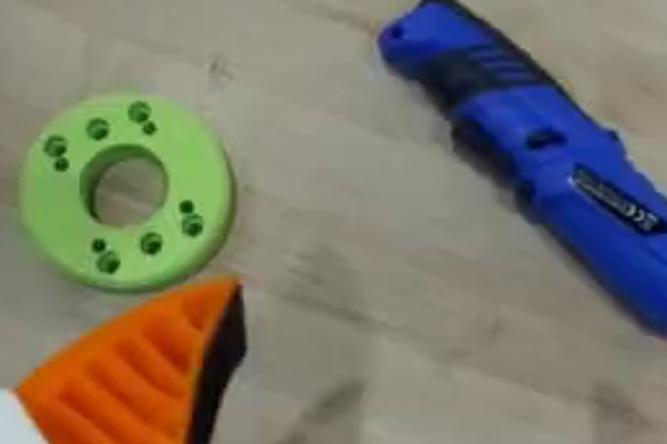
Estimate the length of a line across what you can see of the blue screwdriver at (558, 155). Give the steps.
Physical span ≈ 4.8 cm
Edge pixels: (519, 198), (593, 120)
Span in the image = sqrt((593 - 519)^2 + (198 - 120)^2) = 108 px
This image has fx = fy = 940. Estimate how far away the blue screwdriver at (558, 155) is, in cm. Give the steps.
Depth = focal length * physical span / span in the image = 940 * 4.8 / 108 = 41.8 cm
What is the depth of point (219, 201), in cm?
41.2
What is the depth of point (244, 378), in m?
0.42
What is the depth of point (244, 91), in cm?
44.5
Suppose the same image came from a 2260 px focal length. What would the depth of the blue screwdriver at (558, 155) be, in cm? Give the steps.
Depth = focal length * physical span / span in the image = 2260 * 4.8 / 108 = 100.4 cm
